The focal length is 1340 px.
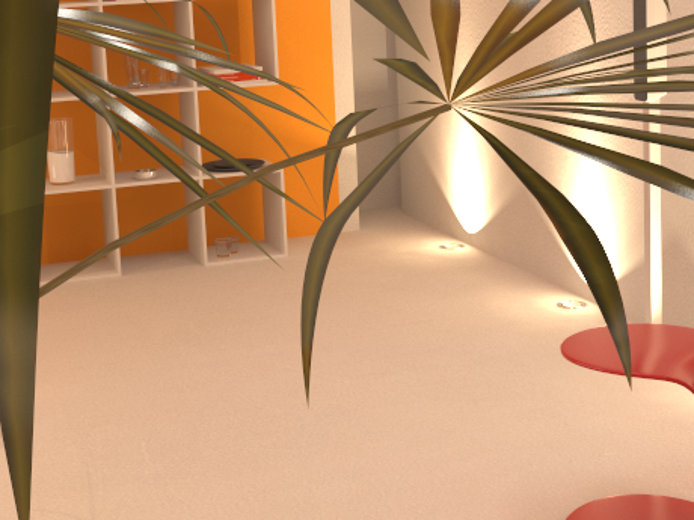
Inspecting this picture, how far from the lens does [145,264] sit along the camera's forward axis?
6.15 m

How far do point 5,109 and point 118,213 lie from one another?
6099mm

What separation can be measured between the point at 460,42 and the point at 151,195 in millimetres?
1619

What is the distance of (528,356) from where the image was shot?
15.0ft

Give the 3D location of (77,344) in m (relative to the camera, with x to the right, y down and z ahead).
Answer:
(-0.99, 0.31, 4.92)

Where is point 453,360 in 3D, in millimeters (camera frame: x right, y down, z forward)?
(356, 337, 4552)

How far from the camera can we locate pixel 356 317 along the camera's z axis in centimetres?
513

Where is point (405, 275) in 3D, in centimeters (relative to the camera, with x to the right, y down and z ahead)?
(25, 6, 575)

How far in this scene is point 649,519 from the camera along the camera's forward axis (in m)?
3.26

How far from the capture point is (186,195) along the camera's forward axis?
6.29 meters

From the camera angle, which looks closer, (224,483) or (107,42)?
(107,42)

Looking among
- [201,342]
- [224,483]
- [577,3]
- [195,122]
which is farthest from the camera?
[195,122]

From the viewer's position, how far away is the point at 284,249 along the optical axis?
6.17m

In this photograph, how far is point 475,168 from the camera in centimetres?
610

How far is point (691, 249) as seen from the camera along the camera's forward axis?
14.8 ft

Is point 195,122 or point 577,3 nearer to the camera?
point 577,3

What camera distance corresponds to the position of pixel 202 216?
6.00 meters

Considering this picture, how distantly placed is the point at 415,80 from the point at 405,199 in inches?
229

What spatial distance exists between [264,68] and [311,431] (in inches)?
103

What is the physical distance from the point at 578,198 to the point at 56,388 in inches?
83.3

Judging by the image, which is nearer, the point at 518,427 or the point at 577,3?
the point at 577,3

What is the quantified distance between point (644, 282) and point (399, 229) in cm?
240

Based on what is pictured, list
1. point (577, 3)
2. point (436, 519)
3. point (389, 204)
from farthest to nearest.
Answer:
point (389, 204)
point (436, 519)
point (577, 3)
